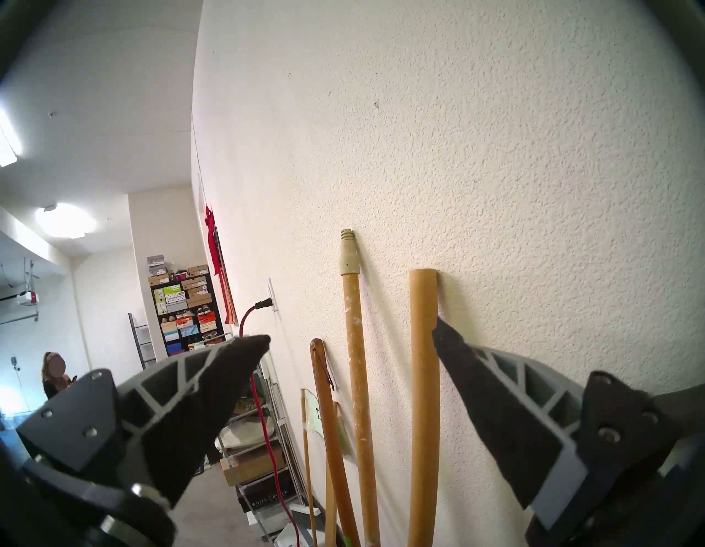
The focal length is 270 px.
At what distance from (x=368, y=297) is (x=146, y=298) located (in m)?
3.75

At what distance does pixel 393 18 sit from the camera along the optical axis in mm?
263

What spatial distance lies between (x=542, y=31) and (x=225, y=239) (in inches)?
66.88

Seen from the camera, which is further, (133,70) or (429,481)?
(133,70)

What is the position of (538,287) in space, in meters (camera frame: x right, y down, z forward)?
(0.157, 0.016, 0.208)

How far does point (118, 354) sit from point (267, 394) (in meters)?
5.13

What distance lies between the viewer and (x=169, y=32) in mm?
1540

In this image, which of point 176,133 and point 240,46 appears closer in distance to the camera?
point 240,46

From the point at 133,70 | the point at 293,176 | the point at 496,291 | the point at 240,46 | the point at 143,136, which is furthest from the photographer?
the point at 143,136

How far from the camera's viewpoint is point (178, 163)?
317.3 centimetres

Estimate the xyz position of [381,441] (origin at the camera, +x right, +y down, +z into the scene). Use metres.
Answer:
(0.061, 0.328, 0.477)

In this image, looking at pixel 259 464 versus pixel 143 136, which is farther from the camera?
pixel 143 136

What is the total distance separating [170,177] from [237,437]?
11.648 ft

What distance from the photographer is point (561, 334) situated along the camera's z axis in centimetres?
19.6

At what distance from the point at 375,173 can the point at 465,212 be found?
0.14 m

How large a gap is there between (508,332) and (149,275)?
13.083 feet

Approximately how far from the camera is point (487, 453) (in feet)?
0.90

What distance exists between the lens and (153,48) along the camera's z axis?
1613 mm

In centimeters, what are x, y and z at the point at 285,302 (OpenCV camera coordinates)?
(-19.1, 10.4, 80.1)

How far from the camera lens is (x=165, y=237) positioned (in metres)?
3.41

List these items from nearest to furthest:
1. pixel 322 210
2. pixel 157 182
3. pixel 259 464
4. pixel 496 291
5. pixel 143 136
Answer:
pixel 496 291
pixel 322 210
pixel 259 464
pixel 143 136
pixel 157 182

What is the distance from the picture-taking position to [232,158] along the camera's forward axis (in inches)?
41.55

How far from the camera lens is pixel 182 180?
3552mm
